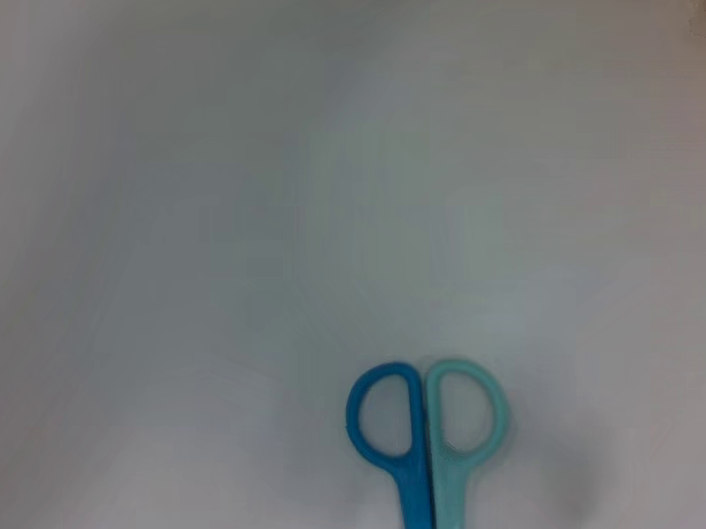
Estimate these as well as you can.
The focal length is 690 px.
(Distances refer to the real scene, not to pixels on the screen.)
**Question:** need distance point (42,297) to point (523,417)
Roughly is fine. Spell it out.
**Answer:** eighteen centimetres

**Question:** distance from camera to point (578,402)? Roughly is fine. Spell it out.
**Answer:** twenty-three centimetres

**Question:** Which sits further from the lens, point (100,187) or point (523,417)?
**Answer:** point (100,187)

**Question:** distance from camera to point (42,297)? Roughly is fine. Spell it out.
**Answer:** twenty-six centimetres

